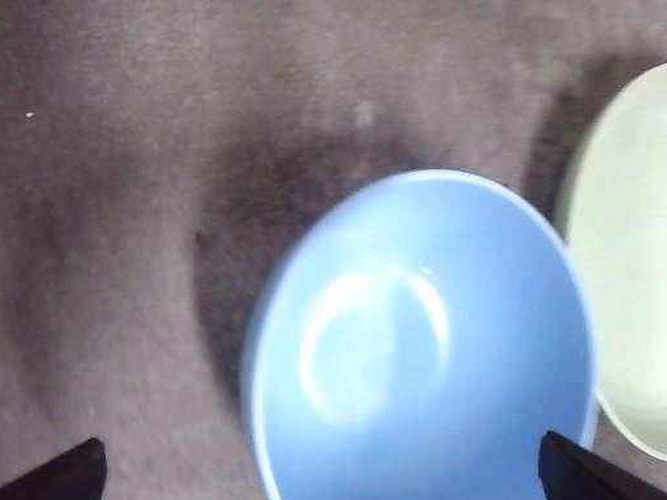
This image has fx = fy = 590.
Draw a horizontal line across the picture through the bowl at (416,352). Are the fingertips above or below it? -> The fingertips appear below the bowl at (416,352) in the picture.
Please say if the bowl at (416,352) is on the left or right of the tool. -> Hmm, right.
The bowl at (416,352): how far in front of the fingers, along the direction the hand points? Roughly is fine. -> Estimated 5 inches.
